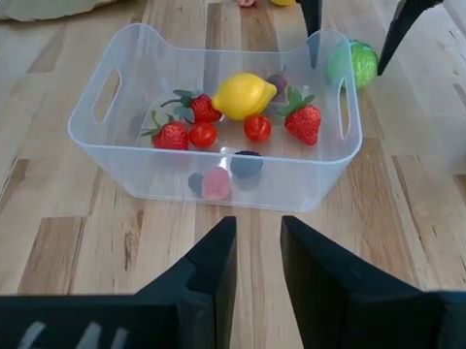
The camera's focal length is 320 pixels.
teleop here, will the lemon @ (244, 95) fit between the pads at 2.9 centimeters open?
Nope.
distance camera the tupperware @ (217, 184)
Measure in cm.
23.9 centimeters.
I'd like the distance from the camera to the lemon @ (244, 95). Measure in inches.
10.9 inches.
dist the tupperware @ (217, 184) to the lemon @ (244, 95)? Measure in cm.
8.8 centimeters.
